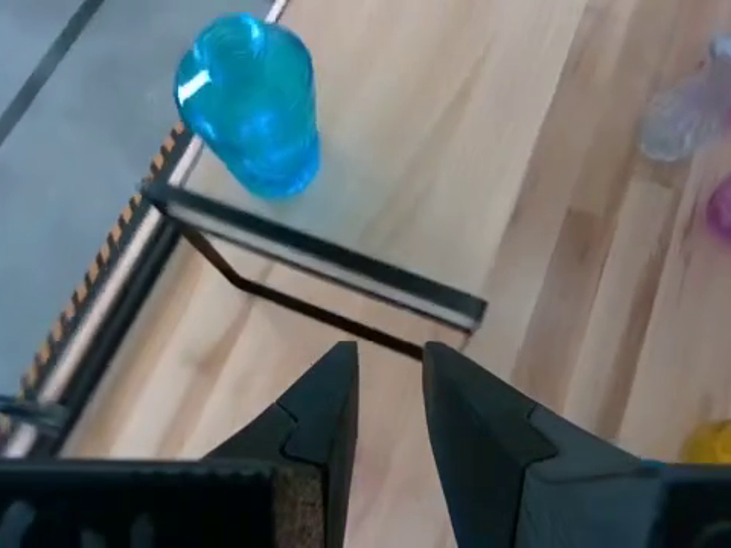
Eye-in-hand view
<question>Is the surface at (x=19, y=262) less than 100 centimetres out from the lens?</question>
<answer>Nope</answer>
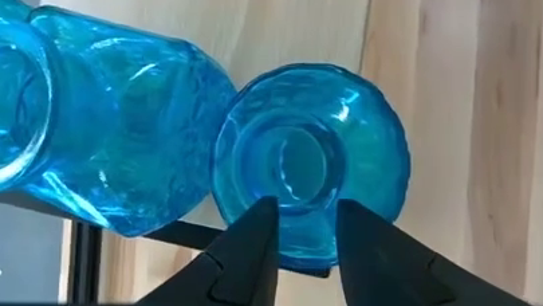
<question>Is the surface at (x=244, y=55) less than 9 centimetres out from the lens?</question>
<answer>Nope</answer>
